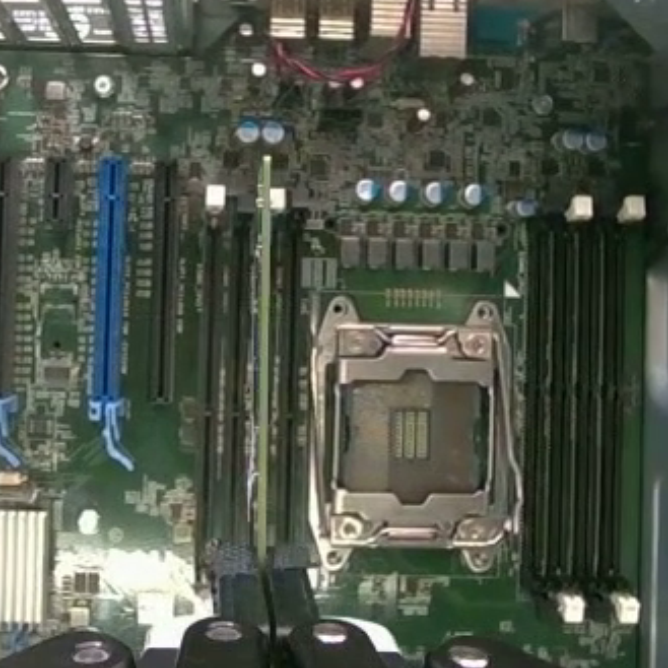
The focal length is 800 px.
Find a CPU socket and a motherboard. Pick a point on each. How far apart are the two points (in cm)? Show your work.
CPU socket: at (413, 455), depth ~ 30.2 cm
Motherboard: at (165, 311), depth ~ 30.2 cm
Difference across the image ~ 10.8 cm
Depth difference = 30.2 - 30.2 = 0.0 cm
Straight-line distance = sqrt(difference across the image**2 + depth difference**2) = sqrt(10.8**2 + 0.0**2) = 10.8 cm
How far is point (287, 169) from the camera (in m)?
0.31
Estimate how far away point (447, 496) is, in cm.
30.0
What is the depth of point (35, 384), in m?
0.30
